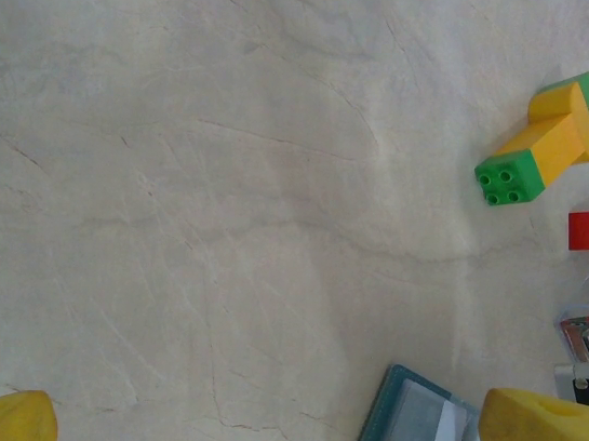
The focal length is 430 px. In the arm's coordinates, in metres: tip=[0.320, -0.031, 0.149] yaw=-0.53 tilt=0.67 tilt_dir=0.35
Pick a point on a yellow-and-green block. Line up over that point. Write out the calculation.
Yellow-and-green block: at (550, 138)
Going straight down, the gripper lands at: (144, 335)
Error right in the image ≈ 0.271 m
Error up in the image ≈ 0.124 m
Image right, in the arm's axes = (cos(yaw), sin(yaw)) = (cos(-0.53), sin(-0.53)) = (0.863, -0.506)
Image up, in the arm's axes = (-sin(yaw), cos(yaw)) = (0.506, 0.863)
Move = error right × image right + error up × image up = 0.271 × (0.863, -0.506) + 0.124 × (0.506, 0.863) = (0.297, -0.030) m
New position = tip + move = (0.320, -0.031) + (0.297, -0.030) = (0.617, -0.061) m
Distance to move = √(0.297² + (-0.030)²) = 0.299 m
Already lined up (within 0.02 m)? 0.299 ≥ 0.02, so no
